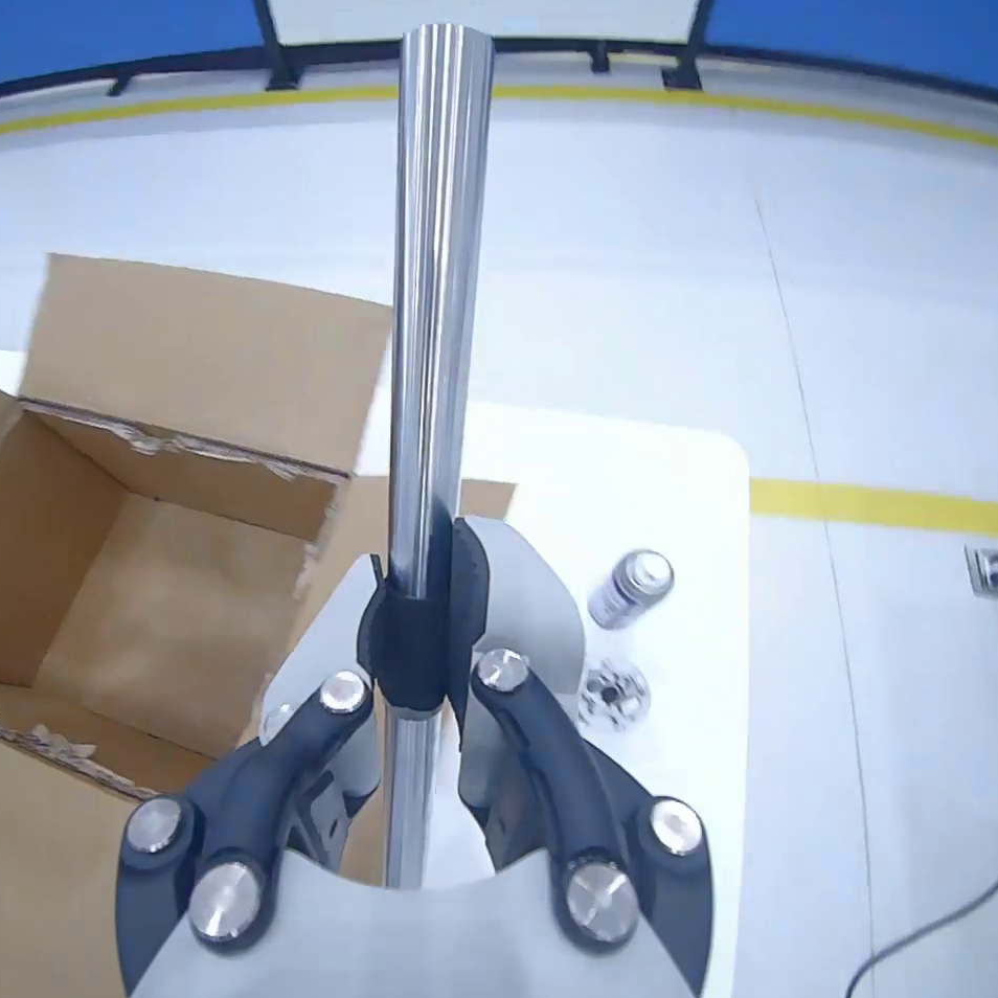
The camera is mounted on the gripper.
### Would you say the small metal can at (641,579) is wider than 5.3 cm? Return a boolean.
False

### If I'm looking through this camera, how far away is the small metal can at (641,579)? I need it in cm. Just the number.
37.4

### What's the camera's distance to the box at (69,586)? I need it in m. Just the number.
0.496

